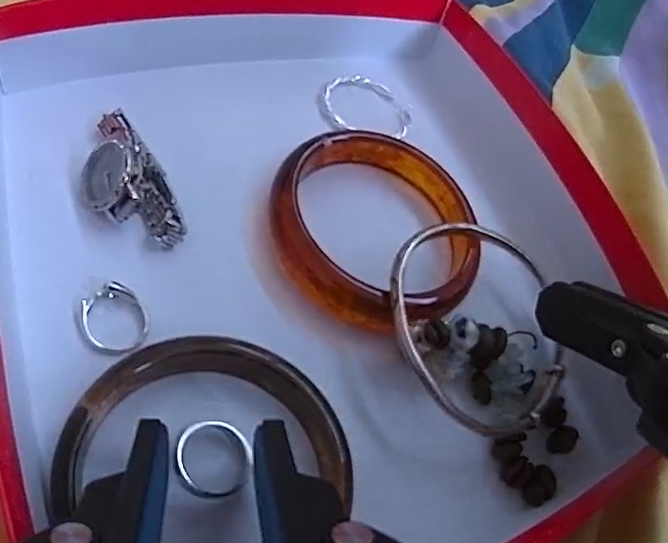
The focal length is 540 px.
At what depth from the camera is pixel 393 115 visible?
21.9 centimetres

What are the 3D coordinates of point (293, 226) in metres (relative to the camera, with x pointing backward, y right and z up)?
(-0.162, -0.012, 0.014)

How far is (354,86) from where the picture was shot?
22.2 centimetres

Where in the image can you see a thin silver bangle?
[469, 241]

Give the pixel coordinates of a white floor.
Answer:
[11, 267]

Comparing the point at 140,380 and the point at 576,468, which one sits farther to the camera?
the point at 576,468

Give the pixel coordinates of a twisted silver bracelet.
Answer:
[362,98]

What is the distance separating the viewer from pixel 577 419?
0.547 feet

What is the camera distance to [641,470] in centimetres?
13.1

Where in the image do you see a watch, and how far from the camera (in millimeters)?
[127, 190], 153 millimeters

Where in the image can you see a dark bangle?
(89, 406)

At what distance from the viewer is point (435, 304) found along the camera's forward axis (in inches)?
6.28

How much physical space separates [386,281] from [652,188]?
0.157 meters

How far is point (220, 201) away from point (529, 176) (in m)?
0.125

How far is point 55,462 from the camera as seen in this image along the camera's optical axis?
0.354 ft

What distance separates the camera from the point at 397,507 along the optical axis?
0.433 feet

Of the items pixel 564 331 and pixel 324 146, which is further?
pixel 324 146

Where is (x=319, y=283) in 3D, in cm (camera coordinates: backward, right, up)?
(-15.8, -0.4, -0.3)

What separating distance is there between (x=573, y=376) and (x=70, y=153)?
190mm

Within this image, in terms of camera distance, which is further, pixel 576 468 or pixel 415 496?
pixel 576 468

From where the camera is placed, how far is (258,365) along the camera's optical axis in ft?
0.455

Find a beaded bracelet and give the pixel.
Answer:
[521,457]

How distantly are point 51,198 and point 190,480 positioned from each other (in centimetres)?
9.8
